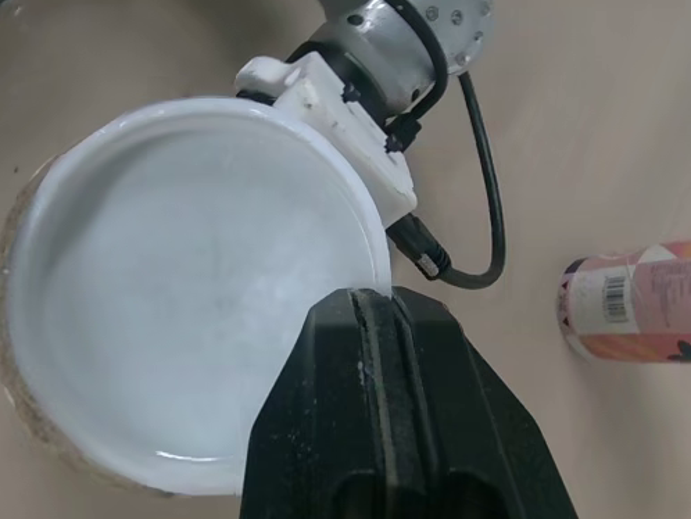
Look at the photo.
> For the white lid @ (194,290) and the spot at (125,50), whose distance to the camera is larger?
spot at (125,50)
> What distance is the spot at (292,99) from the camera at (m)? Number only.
0.152
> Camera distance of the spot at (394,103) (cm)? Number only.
21.0
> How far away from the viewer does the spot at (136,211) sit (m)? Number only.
0.098
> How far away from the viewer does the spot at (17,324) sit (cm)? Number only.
8.8
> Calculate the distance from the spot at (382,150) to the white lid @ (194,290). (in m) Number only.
0.084
